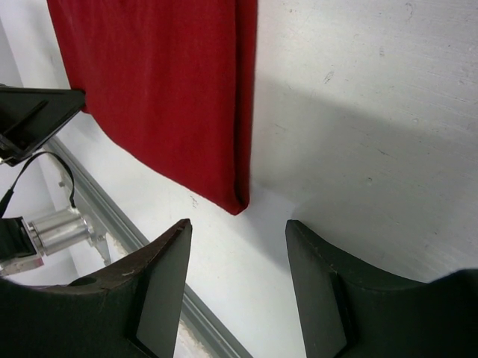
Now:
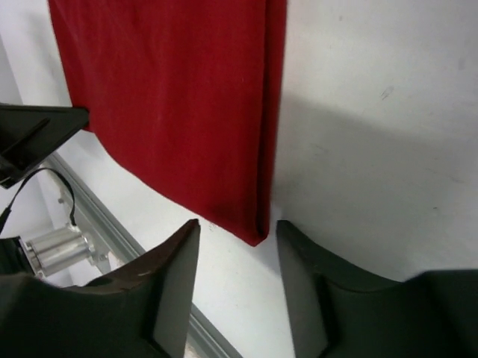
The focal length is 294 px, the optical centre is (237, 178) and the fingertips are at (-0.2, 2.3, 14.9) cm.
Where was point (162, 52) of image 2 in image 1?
[147, 30]
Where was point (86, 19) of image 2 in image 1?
[80, 1]
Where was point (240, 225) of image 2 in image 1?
[221, 194]
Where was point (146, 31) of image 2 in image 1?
[133, 10]
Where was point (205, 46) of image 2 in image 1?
[184, 22]
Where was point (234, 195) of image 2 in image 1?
[214, 164]
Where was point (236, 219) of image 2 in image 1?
[217, 188]
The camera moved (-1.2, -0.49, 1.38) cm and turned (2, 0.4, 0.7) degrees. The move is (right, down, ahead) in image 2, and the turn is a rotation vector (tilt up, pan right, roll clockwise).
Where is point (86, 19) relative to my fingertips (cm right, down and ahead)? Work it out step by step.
In image 1: (80, 1)
Lens distortion: small
With the camera's turn undone = (80, 1) rotated by (-2, -0.4, -0.7) degrees = (78, 16)
Shift in x = 78 - 86 = -8 px, too small to triangulate
Depth by eye: about 19.9 cm
Right of the camera = (x - centre x) * depth / focal length = (86 - 237) * 19.9 / 294 = -10.2 cm
Down from the camera = (y - centre y) * depth / focal length = (19 - 178) * 19.9 / 294 = -10.8 cm
Offset = (right, down, depth) - fingertips = (-10.2, -10.8, 19.9) - (-0.2, 2.3, 14.9) = (-10.0, -13.1, 5.0) cm
If I closed now, would that point be between the fingertips? no
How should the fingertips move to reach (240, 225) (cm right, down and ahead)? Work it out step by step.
In image 1: (221, 194)
Lens distortion: small
With the camera's turn undone = (221, 194) rotated by (-2, -0.4, -0.7) degrees = (219, 205)
Shift in x = 219 - 240 = -21 px
Pixels from centre = 219 - 237 = -18 px
Depth = (focal length * move right - pixels from centre * move ahead) / shift = (294 * (-1.2) - (-18) * 1.38) / (-21) = (-352.8 - (-24.84)) / (-21) = -327.96 / (-21) = 15.6 cm
Right of the camera = (x - centre x) * depth / focal length = (240 - 237) * 15.6 / 294 = 0.2 cm
Down from the camera = (y - centre y) * depth / focal length = (225 - 178) * 15.6 / 294 = 2.5 cm
Offset = (right, down, depth) - fingertips = (0.2, 2.5, 15.6) - (-0.2, 2.3, 14.9) = (0.4, 0.2, 0.7) cm
If I closed now, would that point be between the fingertips? yes
